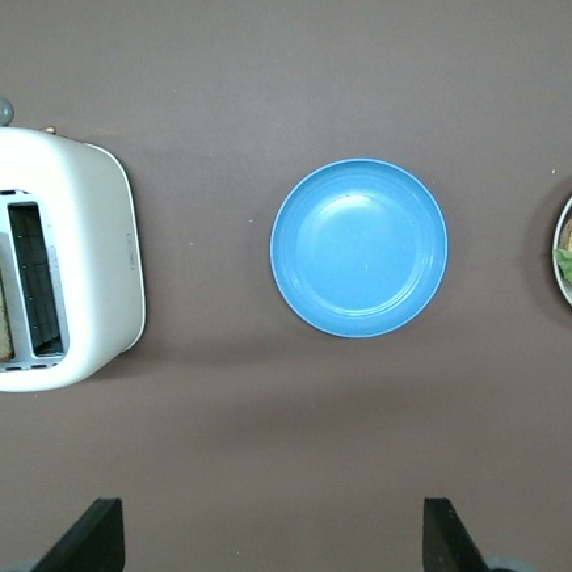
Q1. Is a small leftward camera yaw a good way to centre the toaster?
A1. Yes.

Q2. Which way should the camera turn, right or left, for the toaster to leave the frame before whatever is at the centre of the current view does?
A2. Right.

